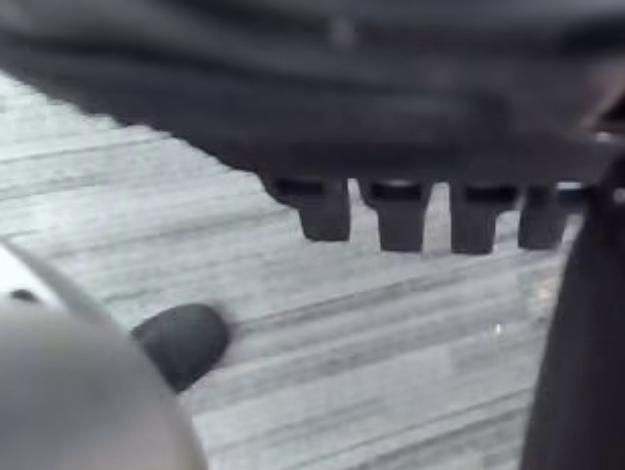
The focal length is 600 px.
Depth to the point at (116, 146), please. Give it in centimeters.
61.7 centimeters
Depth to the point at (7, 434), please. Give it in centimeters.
13.4 centimeters
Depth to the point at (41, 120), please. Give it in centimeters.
61.4 centimeters
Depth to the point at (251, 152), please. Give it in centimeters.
7.4 centimeters
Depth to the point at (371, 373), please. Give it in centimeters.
61.3 centimeters
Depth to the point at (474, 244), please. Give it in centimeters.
12.5 centimeters
